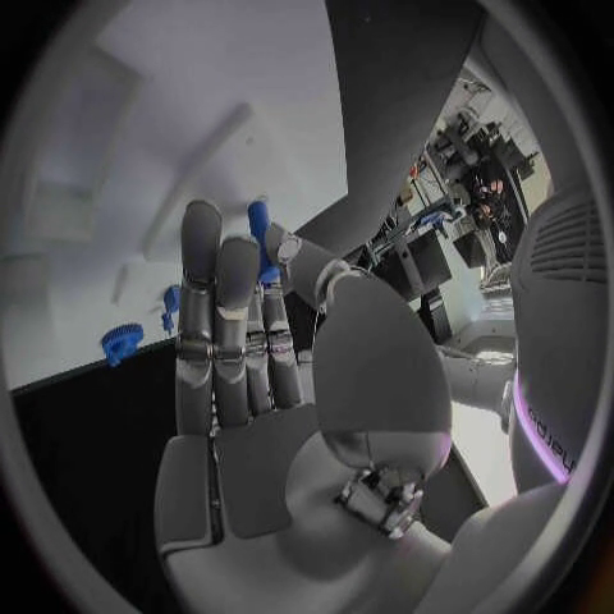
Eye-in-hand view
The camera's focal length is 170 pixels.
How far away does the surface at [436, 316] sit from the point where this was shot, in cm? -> about 282.6 cm
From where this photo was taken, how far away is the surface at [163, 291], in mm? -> about 147 mm
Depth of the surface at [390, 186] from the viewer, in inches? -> about 9.3 in
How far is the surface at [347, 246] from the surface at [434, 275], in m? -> about 0.822 m
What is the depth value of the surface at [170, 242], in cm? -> about 10.3 cm
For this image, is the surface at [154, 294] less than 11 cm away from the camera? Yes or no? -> no
